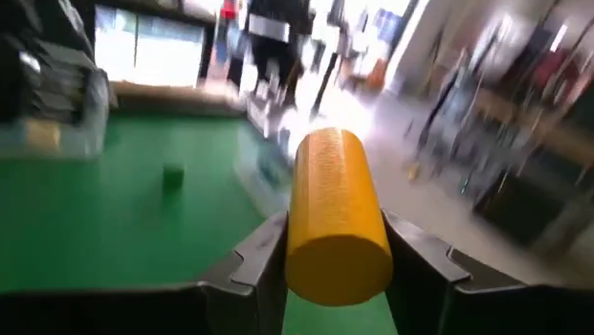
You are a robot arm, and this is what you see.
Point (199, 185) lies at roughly 21.3 inches from the camera.
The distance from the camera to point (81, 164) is 19.3 inches.
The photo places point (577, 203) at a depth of 99.8 inches.
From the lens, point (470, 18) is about 140.6 inches away.
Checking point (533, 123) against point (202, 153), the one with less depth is point (202, 153).
